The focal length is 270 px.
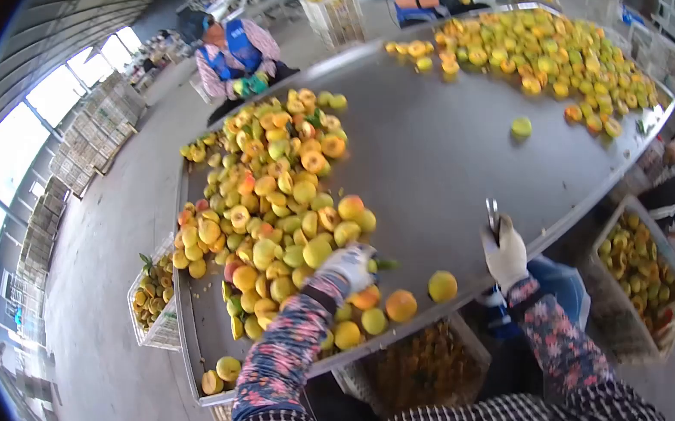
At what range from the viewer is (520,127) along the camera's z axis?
0.62 metres

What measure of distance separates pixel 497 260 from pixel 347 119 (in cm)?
70.1

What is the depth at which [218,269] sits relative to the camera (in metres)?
0.75

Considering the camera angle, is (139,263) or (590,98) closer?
(590,98)

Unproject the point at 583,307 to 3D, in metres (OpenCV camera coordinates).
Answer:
(0.626, 0.247, 0.427)

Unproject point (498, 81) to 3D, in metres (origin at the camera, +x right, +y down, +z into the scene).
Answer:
(0.588, -0.500, 0.782)

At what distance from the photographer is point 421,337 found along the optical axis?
80.8 cm

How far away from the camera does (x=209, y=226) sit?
2.442ft

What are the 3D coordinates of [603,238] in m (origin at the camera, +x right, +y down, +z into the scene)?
(0.818, 0.077, 0.505)

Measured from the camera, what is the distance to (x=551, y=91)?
26.57 inches

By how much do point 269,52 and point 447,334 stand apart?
156.8 cm

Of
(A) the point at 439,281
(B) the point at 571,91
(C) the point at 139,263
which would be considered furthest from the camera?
(C) the point at 139,263

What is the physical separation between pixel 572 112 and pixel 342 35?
1.92 meters

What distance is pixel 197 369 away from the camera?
0.55m

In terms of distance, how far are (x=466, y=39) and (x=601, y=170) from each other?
2.615 ft

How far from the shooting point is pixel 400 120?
837 millimetres

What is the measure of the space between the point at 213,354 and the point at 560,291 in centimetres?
106.3

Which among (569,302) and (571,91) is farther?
(571,91)

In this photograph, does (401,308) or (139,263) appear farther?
(139,263)

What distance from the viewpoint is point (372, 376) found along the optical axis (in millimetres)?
761

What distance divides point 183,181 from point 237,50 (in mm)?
758

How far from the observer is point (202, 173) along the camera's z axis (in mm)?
1148

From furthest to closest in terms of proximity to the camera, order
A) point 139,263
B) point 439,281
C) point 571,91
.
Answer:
point 139,263 → point 571,91 → point 439,281
